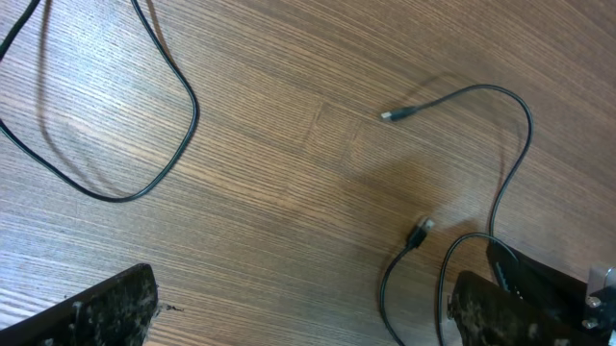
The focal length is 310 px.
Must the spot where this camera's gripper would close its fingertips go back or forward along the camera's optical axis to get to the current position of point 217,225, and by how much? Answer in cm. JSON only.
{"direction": "forward", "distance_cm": 15.5}

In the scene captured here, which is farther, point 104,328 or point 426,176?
point 426,176

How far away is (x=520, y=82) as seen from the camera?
0.296 m

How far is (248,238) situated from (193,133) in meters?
0.095

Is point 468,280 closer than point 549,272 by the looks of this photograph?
Yes

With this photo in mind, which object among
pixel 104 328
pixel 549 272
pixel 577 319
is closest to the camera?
pixel 104 328

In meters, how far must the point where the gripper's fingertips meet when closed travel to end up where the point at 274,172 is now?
0.166

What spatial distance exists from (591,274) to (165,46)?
12.91 inches

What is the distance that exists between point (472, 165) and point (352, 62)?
5.91 inches

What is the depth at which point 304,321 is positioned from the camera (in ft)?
0.908

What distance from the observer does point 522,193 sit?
12.28 inches

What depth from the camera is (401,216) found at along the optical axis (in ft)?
0.937

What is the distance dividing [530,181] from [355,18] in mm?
237

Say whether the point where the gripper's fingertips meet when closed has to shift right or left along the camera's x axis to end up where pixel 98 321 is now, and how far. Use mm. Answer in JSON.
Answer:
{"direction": "left", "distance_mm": 47}

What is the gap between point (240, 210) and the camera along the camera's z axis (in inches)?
9.97

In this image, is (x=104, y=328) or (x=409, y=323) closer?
(x=104, y=328)

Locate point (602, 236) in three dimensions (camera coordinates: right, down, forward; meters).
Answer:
(0.324, 0.070, 0.341)

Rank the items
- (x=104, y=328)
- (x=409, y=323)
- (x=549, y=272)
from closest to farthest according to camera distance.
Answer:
(x=104, y=328), (x=549, y=272), (x=409, y=323)

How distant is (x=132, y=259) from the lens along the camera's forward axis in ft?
0.786

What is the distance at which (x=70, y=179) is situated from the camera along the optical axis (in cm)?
22.4

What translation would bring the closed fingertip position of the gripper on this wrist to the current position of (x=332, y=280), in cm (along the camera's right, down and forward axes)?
(2.2, 6.1, 18.3)

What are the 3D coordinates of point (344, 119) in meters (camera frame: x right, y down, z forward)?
(0.030, -0.046, 0.263)

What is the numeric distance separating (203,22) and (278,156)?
0.377ft

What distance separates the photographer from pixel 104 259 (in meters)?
0.235

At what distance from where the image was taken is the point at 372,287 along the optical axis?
0.942 ft

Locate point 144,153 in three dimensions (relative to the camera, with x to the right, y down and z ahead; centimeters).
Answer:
(-12.3, -1.5, 23.3)

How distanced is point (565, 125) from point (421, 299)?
0.752ft
